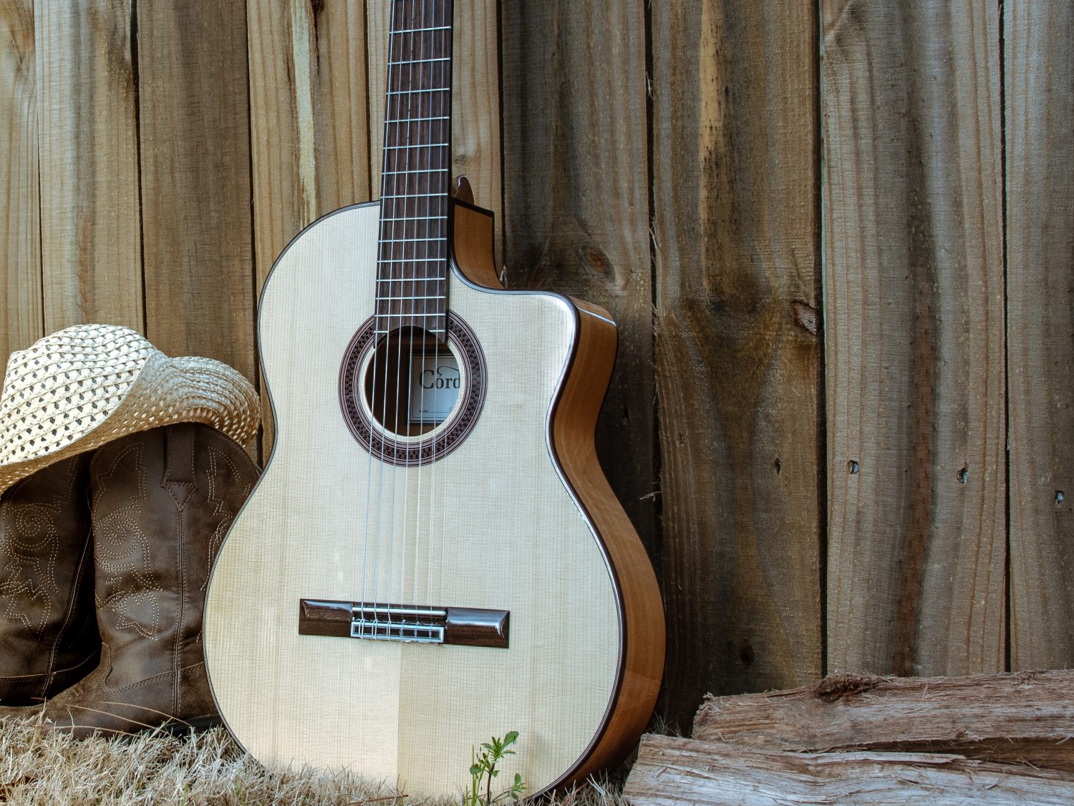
Guess how far the classical acoustic guitar is from the lens.
166 cm

Guess how far the guitar bridge is from the lens.
159 cm

Guess how far the brown cowboy boot at pixel (152,577) is from the lens.
176 cm

Guess how far the surface at (997,561) is from the lens.
157 cm

Guess how far the surface at (177,509) is from the lens.
178 cm

